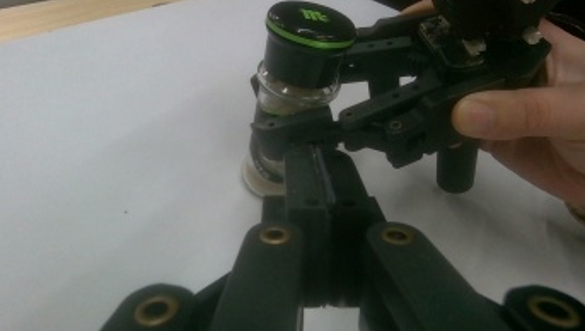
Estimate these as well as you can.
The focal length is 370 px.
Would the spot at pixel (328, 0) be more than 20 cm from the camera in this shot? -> yes
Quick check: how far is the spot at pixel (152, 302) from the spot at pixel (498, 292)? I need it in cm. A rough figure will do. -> 21 cm
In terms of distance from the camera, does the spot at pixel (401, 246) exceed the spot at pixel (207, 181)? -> no
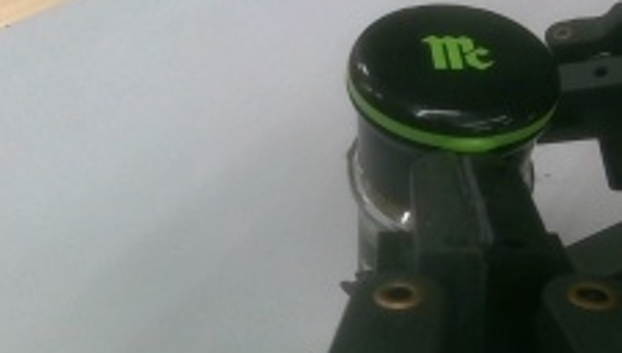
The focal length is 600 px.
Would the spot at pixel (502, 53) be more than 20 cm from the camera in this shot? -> no
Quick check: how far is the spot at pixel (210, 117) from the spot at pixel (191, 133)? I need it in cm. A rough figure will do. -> 1 cm
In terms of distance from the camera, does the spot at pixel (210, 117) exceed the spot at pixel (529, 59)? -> yes
